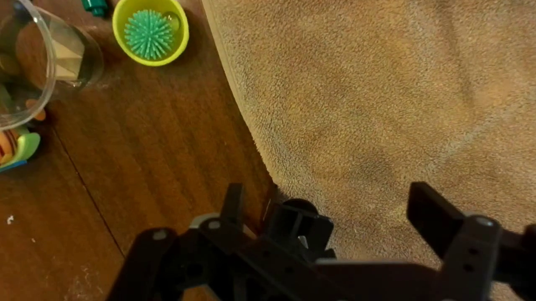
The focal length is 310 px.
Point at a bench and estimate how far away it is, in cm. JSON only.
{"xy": [176, 146], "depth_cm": 30.3}
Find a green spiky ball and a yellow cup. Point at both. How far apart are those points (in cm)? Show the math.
Green spiky ball: pixel (149, 35), depth ~ 24.7 cm
Yellow cup: pixel (152, 62), depth ~ 25.1 cm
Difference across the image ~ 2.1 cm
Depth difference = 25.1 - 24.7 = 0.4 cm
Distance = sqrt(difference across the image**2 + depth difference**2) = sqrt(2.1**2 + 0.4**2) = 2.1 cm
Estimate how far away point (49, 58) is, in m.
0.184
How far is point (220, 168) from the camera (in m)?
0.310
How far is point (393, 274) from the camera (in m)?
0.091
